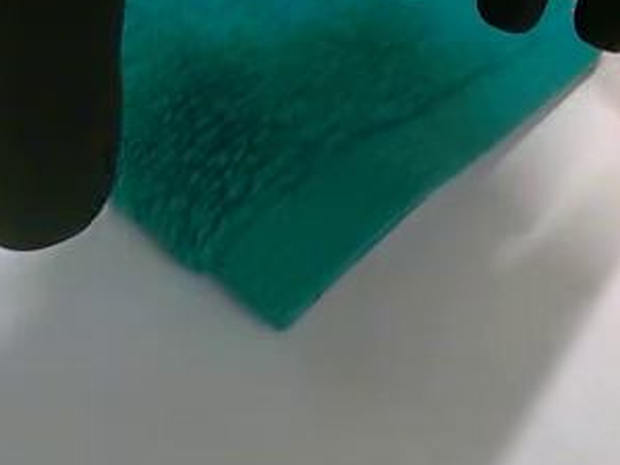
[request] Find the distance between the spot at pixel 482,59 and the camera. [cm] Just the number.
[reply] 23.3
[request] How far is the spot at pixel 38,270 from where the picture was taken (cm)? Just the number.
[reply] 14.1
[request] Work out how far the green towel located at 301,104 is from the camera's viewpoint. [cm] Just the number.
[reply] 19.1
